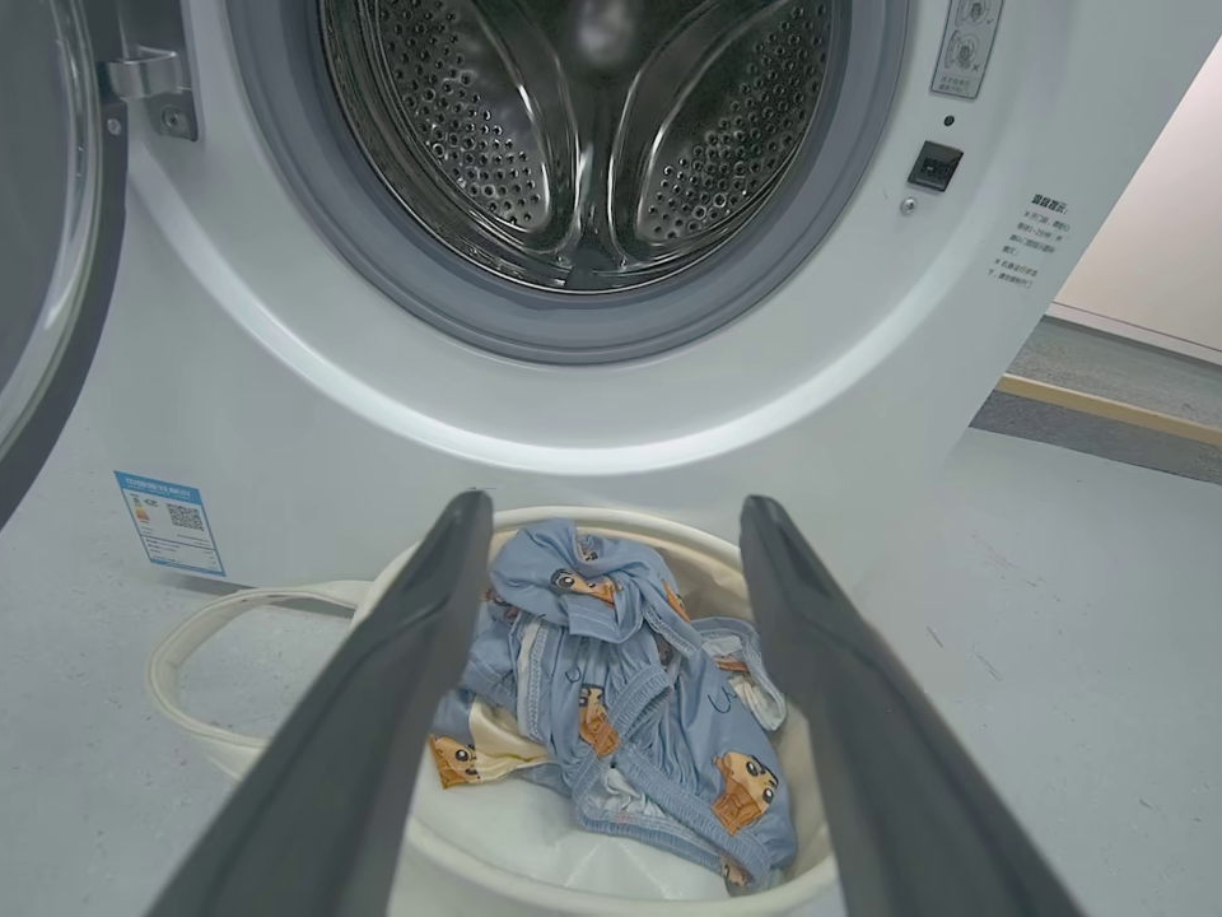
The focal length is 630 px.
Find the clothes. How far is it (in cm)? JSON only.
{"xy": [614, 676], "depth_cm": 36.5}
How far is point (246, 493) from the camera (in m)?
0.472
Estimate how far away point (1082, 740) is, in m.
0.659
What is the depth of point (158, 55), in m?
0.298
